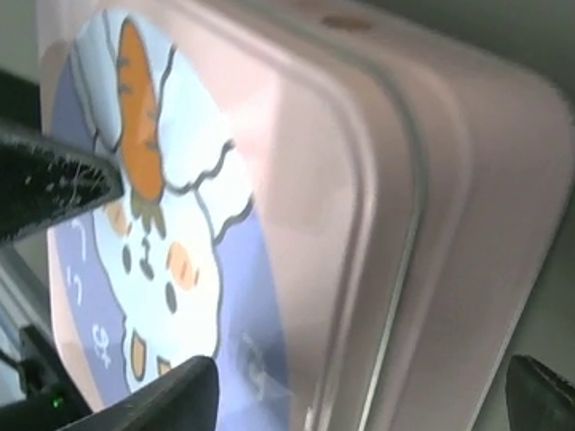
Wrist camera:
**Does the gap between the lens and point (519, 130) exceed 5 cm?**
yes

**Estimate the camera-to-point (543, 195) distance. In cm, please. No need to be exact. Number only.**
13

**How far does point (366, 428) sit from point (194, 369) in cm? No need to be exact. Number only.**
4

